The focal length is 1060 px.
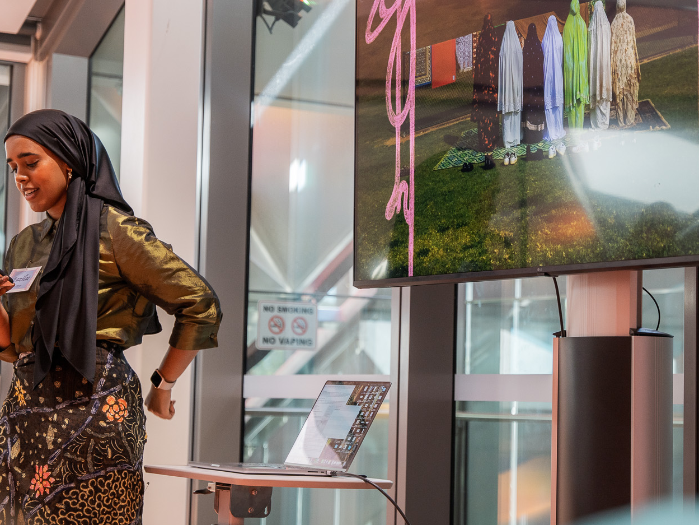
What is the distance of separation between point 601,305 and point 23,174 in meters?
1.39

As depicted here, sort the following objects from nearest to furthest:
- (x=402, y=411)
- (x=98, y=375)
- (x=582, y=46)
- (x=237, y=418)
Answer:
(x=582, y=46)
(x=98, y=375)
(x=402, y=411)
(x=237, y=418)

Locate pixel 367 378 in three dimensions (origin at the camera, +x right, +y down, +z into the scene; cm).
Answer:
(6, 36, 328)

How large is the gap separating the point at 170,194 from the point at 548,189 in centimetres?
179

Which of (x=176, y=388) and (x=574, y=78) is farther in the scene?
(x=176, y=388)

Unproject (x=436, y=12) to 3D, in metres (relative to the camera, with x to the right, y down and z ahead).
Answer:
(0.20, -0.58, 2.46)

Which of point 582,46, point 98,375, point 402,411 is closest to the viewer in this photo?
point 582,46

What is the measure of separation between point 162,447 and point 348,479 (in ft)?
4.50

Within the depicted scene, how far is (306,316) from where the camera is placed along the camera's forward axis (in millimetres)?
3564

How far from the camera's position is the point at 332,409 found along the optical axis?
8.36 ft

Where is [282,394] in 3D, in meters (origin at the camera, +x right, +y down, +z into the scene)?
(-0.22, 0.44, 3.53)

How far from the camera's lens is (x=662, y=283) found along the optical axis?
2.40 m

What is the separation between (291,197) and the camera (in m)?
3.65

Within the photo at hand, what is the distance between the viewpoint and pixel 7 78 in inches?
154

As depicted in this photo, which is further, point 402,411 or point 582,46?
point 402,411

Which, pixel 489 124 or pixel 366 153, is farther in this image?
pixel 366 153

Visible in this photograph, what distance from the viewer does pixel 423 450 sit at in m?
2.99

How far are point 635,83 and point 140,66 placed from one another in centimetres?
217

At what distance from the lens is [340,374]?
342cm

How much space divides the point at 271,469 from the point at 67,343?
1.78 ft

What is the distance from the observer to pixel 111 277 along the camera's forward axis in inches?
101

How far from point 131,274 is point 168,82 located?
4.06 feet

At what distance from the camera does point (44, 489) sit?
2.40m
